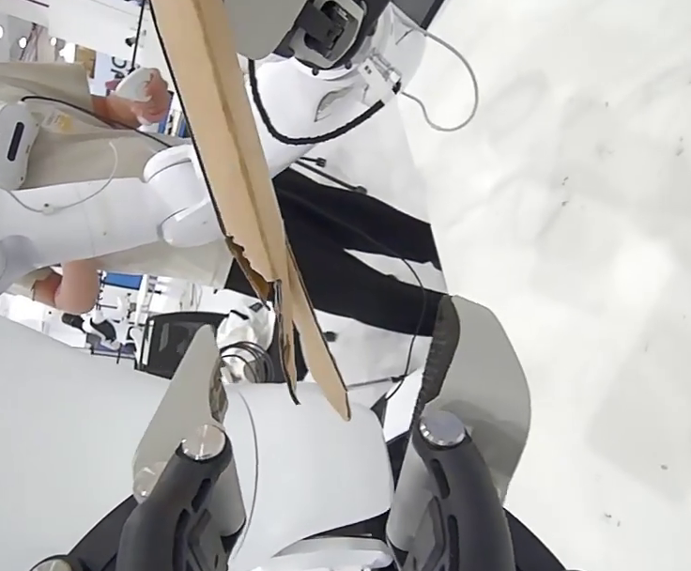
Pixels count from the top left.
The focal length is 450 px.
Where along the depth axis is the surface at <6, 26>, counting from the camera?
It's 447.4 centimeters away.
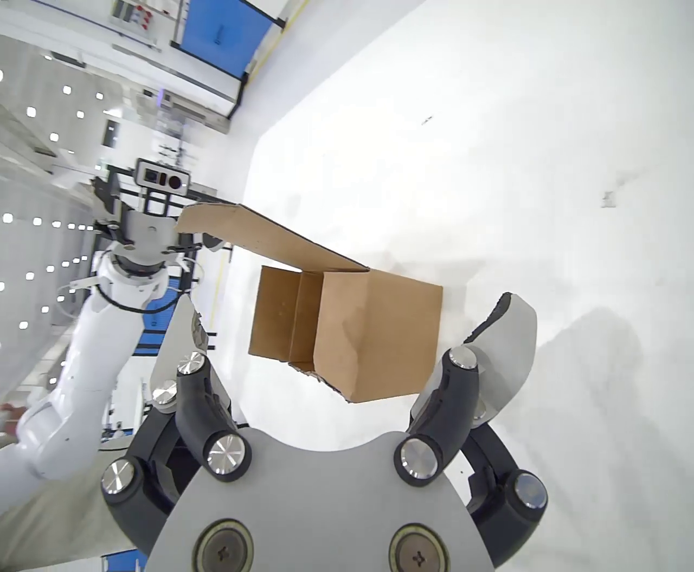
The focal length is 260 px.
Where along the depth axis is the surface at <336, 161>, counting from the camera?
It's 35.1 centimeters away.
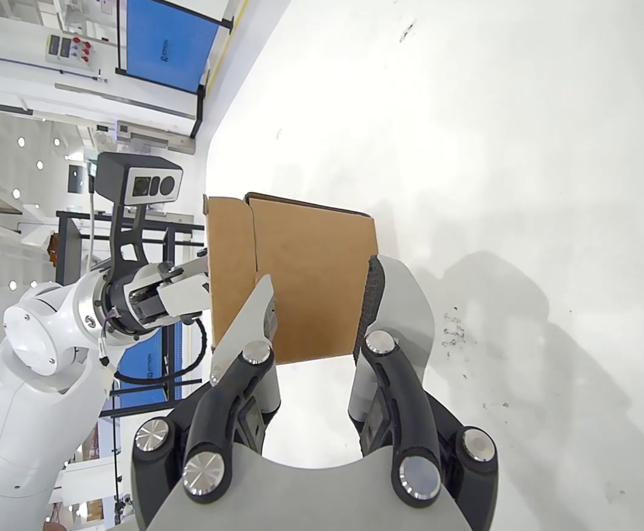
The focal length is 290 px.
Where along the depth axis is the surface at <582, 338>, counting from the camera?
It's 9.0 centimeters away.
